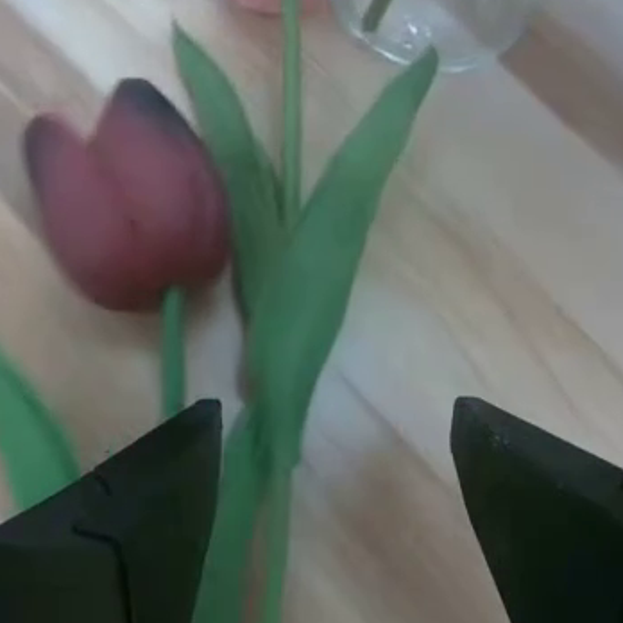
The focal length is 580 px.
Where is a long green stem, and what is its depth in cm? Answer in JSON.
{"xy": [176, 296], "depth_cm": 12.4}
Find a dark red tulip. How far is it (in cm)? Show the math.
Location: (128, 185)
Edges: (44, 234), (214, 163)
Apparent size = sqrt((214 - 44)^2 + (234 - 163)^2) = 184 px
Real size ≈ 3.7 cm
Distance = focal length * real size / apparent size = 580 * 3.7 / 184 = 11.7 cm
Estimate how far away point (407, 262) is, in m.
0.144
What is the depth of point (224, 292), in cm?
13.6
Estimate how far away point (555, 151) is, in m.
0.159
